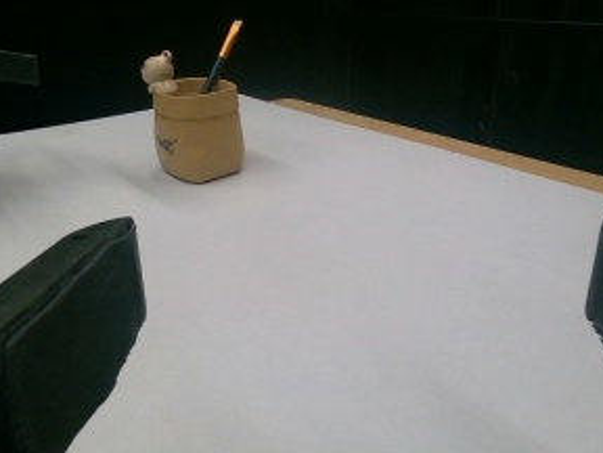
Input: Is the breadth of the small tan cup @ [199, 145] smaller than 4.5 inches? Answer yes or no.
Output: Yes.
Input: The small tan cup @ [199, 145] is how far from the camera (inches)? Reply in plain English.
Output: The estimated depth of the small tan cup @ [199, 145] from the camera is 15.1 inches.
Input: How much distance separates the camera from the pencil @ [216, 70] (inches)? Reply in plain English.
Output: The scene depth at the pencil @ [216, 70] is 16.3 inches.
